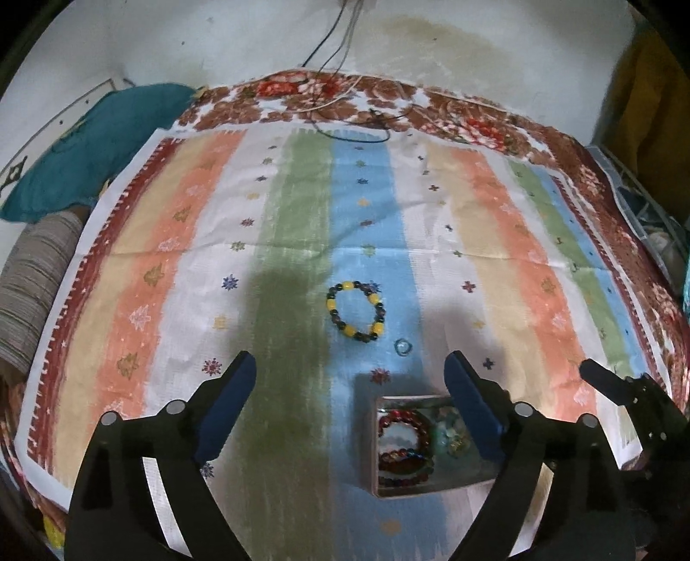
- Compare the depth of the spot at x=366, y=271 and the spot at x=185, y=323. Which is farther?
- The spot at x=366, y=271
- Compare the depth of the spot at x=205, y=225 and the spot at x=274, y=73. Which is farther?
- The spot at x=274, y=73
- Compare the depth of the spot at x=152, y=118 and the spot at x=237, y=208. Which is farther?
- The spot at x=152, y=118
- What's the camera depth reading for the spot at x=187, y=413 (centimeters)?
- About 7 cm
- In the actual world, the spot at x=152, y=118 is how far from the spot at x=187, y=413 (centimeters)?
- About 84 cm
